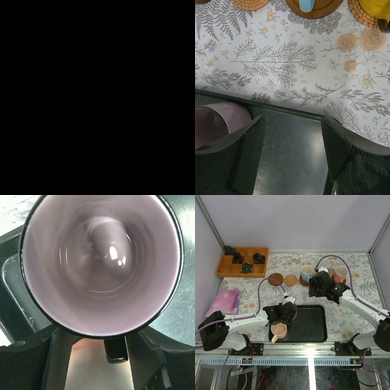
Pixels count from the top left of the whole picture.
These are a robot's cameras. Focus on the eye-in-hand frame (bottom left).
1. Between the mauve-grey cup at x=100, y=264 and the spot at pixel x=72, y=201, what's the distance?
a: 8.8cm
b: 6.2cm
b
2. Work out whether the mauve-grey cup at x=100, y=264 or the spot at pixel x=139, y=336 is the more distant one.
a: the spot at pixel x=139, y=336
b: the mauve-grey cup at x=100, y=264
b
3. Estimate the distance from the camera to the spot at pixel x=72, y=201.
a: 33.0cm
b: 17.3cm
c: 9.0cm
c
